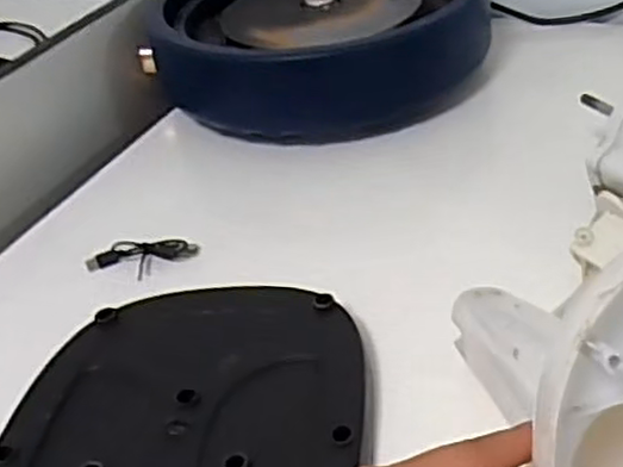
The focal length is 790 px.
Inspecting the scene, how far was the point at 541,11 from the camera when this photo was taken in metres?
0.784

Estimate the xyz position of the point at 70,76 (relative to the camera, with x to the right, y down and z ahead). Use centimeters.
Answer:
(-20.9, -13.9, 73.0)

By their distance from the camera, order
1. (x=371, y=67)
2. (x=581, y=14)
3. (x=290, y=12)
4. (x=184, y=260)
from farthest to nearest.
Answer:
(x=581, y=14)
(x=290, y=12)
(x=371, y=67)
(x=184, y=260)

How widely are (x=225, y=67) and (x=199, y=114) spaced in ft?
0.159

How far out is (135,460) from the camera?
1.320ft

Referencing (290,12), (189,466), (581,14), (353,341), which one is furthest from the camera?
(581,14)

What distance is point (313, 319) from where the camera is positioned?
0.462 metres

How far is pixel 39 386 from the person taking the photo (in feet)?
1.486

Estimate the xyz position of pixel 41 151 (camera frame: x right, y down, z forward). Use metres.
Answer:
(-0.226, -0.070, 0.708)

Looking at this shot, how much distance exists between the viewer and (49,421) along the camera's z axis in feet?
1.420

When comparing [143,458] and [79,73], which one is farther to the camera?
[79,73]

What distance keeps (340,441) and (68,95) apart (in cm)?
46.8

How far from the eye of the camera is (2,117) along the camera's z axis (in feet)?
2.199

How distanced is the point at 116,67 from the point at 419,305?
0.421 metres

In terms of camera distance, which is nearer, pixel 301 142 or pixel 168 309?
pixel 168 309

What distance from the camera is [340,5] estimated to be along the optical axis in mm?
707

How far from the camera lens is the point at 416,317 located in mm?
487

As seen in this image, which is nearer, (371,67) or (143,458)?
(143,458)

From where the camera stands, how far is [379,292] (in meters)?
0.513

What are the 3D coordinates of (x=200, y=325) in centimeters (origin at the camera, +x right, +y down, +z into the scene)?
(-6.1, 5.2, 46.4)

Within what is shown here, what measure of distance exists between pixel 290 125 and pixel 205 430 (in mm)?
309

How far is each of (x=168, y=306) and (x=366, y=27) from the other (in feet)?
0.959

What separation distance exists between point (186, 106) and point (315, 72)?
0.119 metres
